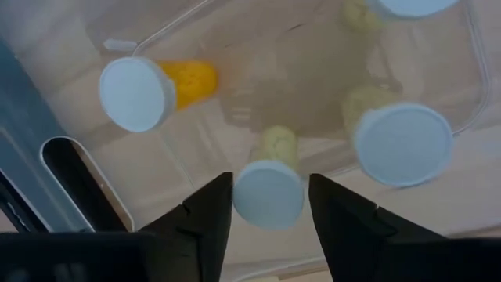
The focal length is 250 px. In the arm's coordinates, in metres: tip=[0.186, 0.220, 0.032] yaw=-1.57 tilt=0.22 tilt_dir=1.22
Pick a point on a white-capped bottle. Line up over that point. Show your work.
White-capped bottle: at (268, 192)
Where the gripper would land: (276, 187)
Offset right in the picture ≈ -0.001 m
Offset up in the picture ≈ 0.005 m
Picture right, in the arm's axes = (cos(yaw), sin(yaw)) = (cos(-1.57), sin(-1.57)) = (0.001, -1.000)
Picture up, in the arm's axes = (-sin(yaw), cos(yaw)) = (1.000, 0.001)
Move = offset right * picture right + offset up * picture up = -0.001 * (0.001, -1.000) + 0.005 * (1.000, 0.001) = (0.005, 0.001) m
Target = tip + move = (0.186, 0.220) + (0.005, 0.001) = (0.191, 0.221) m
Length of the move = sqrt(0.005^2 + 0.001^2) = 0.005 m
Lined up already (within 0.02 m)? 0.005 < 0.02, so yes
